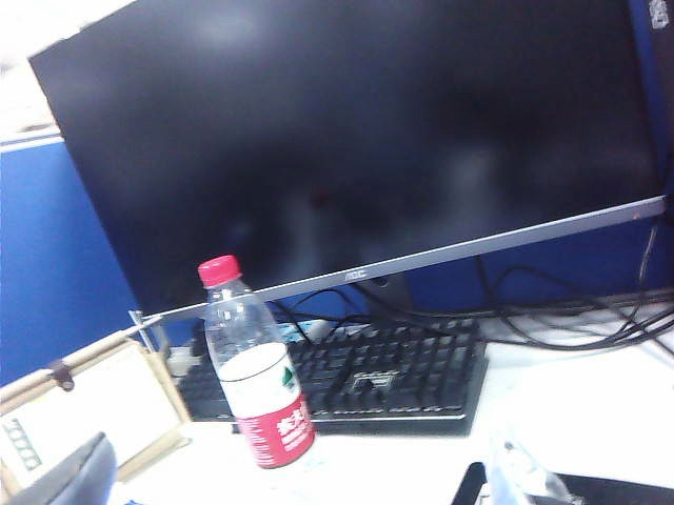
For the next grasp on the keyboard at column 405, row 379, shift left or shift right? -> right
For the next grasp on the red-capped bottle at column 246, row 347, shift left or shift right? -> left
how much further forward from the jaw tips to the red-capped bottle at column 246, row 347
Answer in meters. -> 0.241 meters
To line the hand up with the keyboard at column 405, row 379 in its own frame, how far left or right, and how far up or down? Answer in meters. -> 0.066 meters to the right, then 0.280 meters down
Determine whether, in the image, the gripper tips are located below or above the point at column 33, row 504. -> above
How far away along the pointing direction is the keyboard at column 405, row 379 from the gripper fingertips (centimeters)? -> 28.2 centimeters
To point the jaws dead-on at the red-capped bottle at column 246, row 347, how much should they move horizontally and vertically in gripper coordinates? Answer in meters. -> 0.078 meters to the left, then 0.202 meters down
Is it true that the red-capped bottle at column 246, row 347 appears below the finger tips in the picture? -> no
